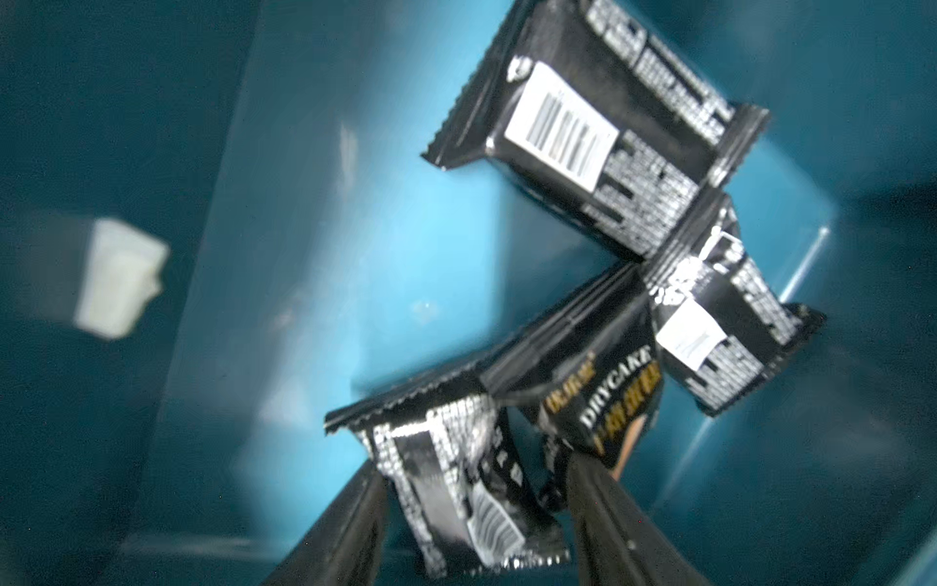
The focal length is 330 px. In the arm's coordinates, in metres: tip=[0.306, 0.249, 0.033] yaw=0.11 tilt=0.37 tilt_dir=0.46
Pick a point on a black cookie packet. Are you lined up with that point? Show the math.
Black cookie packet: pixel (456, 487)
Going straight down, the gripper lands at: (473, 478)
Offset right in the picture ≈ -0.007 m
Offset up in the picture ≈ 0.003 m
Picture right, in the arm's axes = (cos(yaw), sin(yaw)) = (cos(0.11), sin(0.11)) = (0.994, 0.110)
Picture up, in the arm's axes = (-sin(yaw), cos(yaw)) = (-0.110, 0.994)
Move = offset right × picture right + offset up × picture up = -0.007 × (0.994, 0.110) + 0.003 × (-0.110, 0.994) = (-0.007, 0.002) m
New position = tip + move = (0.306, 0.249) + (-0.007, 0.002) = (0.299, 0.251) m
Distance to move = √((-0.007)² + 0.002²) = 0.007 m
Lined up (within 0.02 m)? 0.007 < 0.02, so yes
